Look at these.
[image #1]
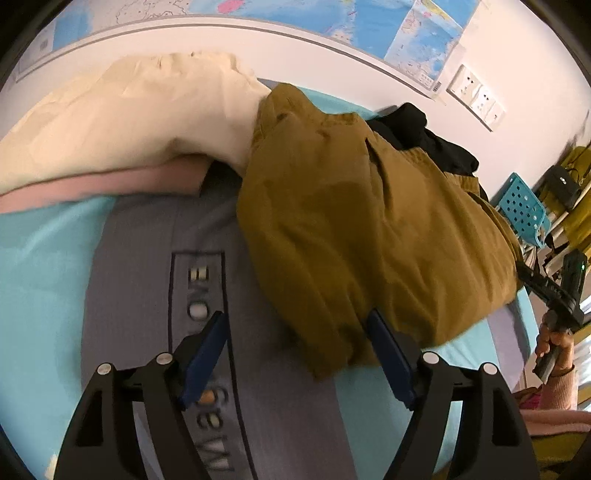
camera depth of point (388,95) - 32.7 centimeters
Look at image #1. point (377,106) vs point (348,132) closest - point (348,132)
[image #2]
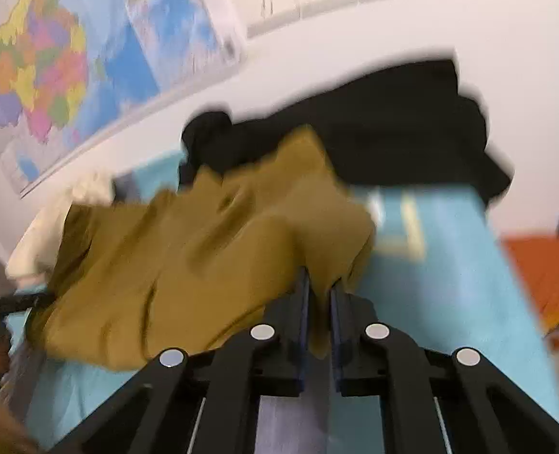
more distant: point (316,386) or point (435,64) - point (435,64)
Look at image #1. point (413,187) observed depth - 21.0 centimeters
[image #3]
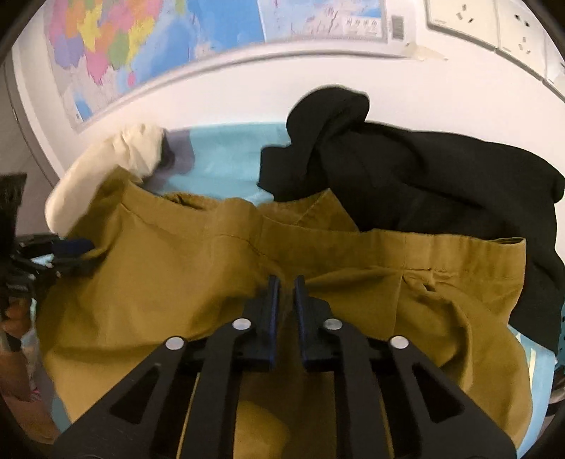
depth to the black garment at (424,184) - 14.3 centimeters
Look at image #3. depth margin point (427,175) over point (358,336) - 7.4 centimeters
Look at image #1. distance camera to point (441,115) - 36.9 centimeters
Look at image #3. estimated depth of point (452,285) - 11.2 centimeters
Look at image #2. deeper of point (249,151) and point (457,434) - point (249,151)
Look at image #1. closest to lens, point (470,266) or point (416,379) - point (416,379)
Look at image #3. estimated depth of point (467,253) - 11.2 centimeters
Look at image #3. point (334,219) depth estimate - 15.1 centimeters
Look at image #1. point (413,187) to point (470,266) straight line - 10.0 centimeters
